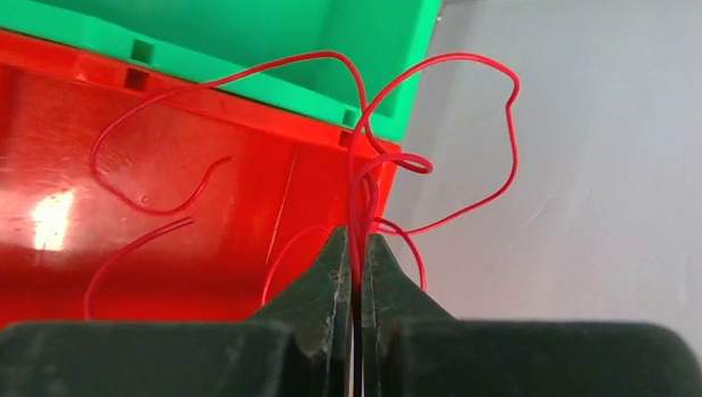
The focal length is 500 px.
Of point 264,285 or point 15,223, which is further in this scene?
point 264,285

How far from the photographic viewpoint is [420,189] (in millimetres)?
366

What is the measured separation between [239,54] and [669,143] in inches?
9.08

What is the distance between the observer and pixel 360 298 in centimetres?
9.5

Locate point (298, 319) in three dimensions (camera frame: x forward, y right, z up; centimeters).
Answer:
(8.0, -0.8, -1.9)

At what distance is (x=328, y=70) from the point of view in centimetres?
27.7

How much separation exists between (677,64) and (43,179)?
12.72 inches

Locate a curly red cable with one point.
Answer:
(457,62)

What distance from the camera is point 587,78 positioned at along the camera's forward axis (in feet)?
0.96

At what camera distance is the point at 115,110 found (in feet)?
0.77

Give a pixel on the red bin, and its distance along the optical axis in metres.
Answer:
[6, 193], 0.218 metres

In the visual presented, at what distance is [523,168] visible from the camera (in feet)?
1.01

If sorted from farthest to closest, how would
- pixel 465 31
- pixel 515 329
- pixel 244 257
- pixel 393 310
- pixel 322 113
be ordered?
pixel 465 31 > pixel 244 257 > pixel 322 113 > pixel 393 310 > pixel 515 329

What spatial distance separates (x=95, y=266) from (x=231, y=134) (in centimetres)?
9.5

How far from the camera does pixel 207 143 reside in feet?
0.87

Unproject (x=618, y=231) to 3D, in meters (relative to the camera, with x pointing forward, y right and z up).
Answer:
(0.257, 0.142, -0.017)

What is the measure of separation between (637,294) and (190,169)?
0.782 feet

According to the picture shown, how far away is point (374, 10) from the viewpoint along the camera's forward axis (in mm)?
258

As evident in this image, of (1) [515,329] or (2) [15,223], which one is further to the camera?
(2) [15,223]
